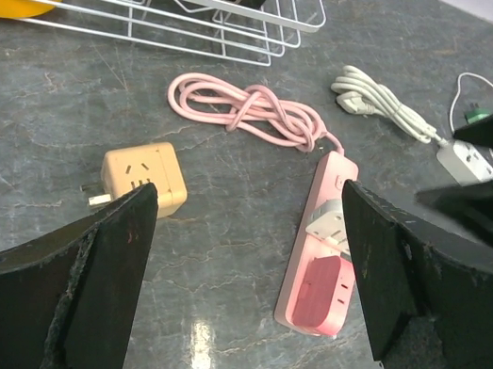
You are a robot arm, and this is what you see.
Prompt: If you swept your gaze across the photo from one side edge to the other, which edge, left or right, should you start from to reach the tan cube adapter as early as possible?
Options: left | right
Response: left

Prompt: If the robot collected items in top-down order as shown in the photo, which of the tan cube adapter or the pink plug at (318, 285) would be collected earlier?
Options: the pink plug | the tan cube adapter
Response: the tan cube adapter

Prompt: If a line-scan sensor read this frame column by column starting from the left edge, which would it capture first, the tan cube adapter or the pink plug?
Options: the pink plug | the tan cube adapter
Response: the tan cube adapter

